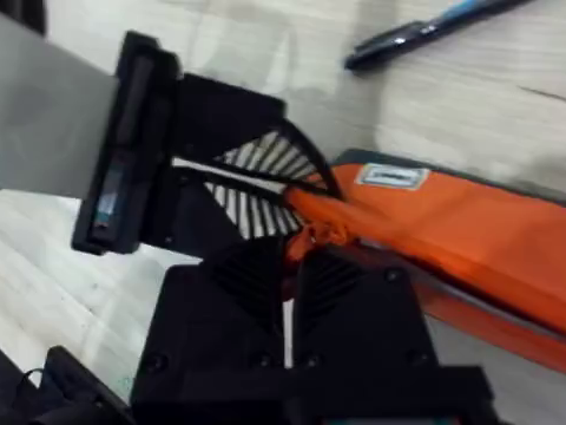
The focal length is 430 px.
**Question:** Is pixel x=106, y=372 nearer to the camera than pixel x=57, y=65, or the other way round?
**Answer:** Pixel x=57, y=65 is closer.

**Question:** Is pixel x=487, y=200 nearer to the camera than pixel x=420, y=86, or the other way round?
**Answer:** Pixel x=487, y=200 is closer.

**Question:** Is pixel x=252, y=193 nearer to the camera than pixel x=527, y=316, or the other way round?
**Answer:** Pixel x=527, y=316 is closer.

**Question:** What is the depth value of pixel x=217, y=23? Roughly is fine.
**Answer:** I'd say 0.36 metres.

**Question:** Any idea how far pixel x=487, y=200 is from pixel x=252, y=193? Roughly is fine.
**Answer:** I get 0.12 metres.

